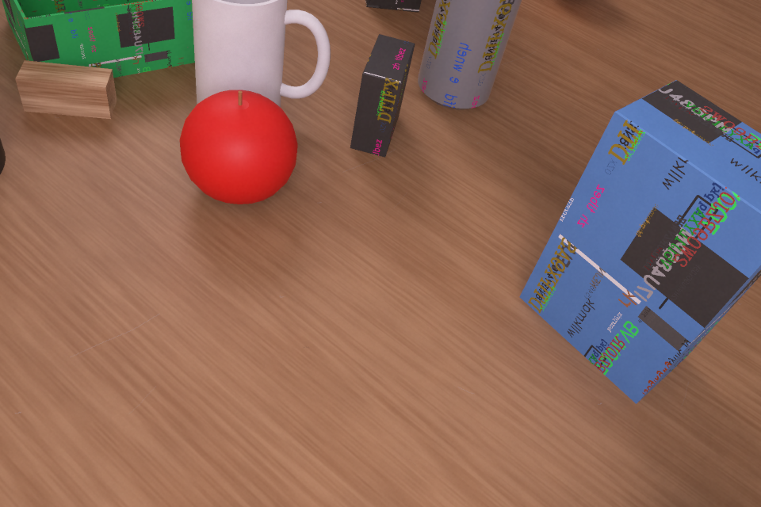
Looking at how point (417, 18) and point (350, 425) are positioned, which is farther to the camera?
point (417, 18)

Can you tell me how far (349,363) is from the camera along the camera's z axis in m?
0.428

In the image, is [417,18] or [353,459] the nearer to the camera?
[353,459]

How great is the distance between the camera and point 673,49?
2.531 feet

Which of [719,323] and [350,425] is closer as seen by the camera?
[350,425]

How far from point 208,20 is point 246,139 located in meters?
0.102

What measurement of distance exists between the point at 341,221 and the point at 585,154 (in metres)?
0.247

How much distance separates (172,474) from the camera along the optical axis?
1.197 feet

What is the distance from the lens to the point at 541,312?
0.475 meters

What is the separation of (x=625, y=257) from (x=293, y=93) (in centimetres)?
29.7

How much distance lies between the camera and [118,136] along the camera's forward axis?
53.0 cm

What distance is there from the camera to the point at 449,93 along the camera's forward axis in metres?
0.608

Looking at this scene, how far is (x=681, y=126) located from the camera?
0.365 m

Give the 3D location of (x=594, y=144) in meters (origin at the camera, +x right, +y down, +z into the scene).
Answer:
(0.197, -0.100, 0.626)

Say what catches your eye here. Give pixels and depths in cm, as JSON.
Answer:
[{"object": "block", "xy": [66, 89], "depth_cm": 51.9}, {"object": "mug", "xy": [250, 47], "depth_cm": 49.6}]

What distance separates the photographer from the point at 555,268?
44.8 centimetres

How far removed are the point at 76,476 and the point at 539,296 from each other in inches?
12.02

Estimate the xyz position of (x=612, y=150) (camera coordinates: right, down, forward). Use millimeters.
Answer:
(129, -57, 377)
